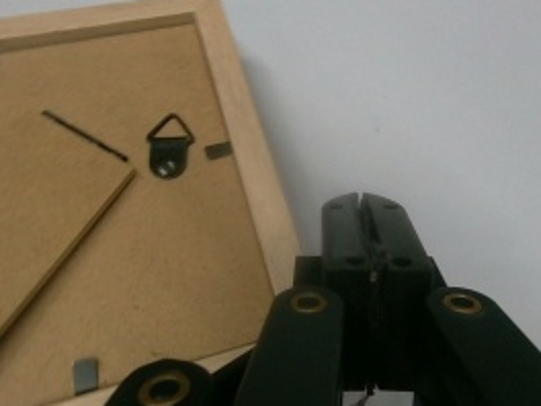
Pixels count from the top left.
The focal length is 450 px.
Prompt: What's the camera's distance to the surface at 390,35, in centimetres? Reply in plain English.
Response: Roughly 18.1 cm.

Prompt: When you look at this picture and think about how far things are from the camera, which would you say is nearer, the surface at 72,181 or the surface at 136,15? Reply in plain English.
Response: The surface at 72,181 is closer.

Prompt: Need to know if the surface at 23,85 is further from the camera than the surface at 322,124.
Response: no

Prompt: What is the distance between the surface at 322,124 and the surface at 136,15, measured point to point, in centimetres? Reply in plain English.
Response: 6.9 cm

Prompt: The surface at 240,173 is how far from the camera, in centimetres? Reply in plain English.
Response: Somewhere near 11.8 cm.

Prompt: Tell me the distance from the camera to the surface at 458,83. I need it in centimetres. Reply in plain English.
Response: That's 17.0 cm.

